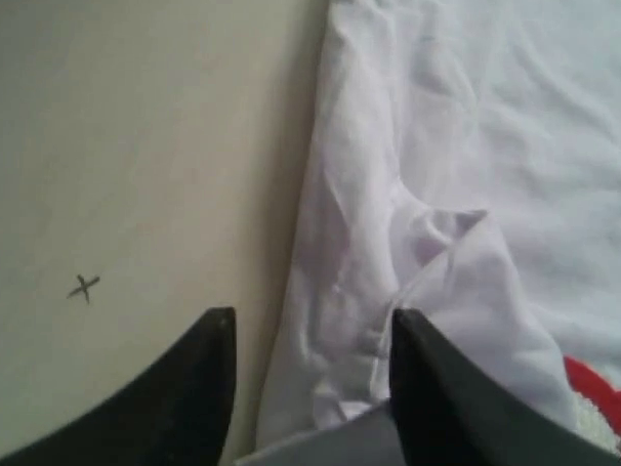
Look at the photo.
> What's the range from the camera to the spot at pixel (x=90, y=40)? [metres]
Roughly 0.186 m from the viewpoint.
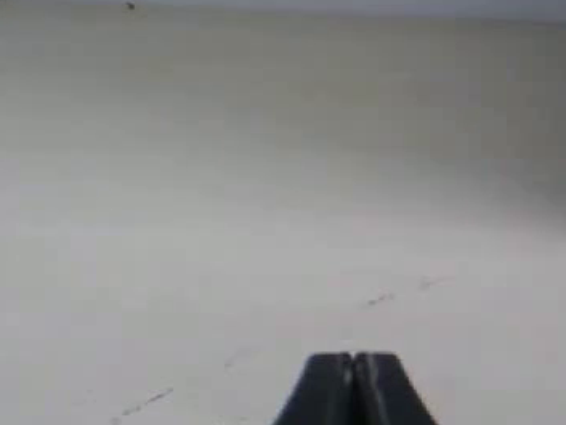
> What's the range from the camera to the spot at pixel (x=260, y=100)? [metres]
Roughly 0.554 m from the viewpoint.
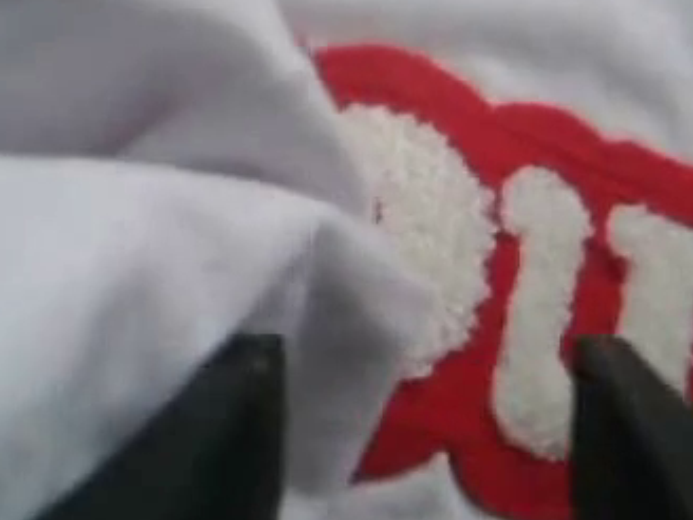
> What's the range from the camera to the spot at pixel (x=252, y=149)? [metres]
Roughly 0.129 m from the viewpoint.
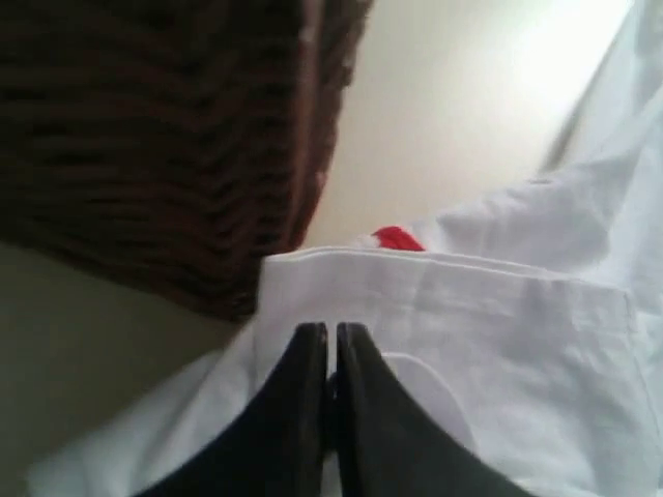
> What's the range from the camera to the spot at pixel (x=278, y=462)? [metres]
Roughly 0.065 m from the viewpoint.
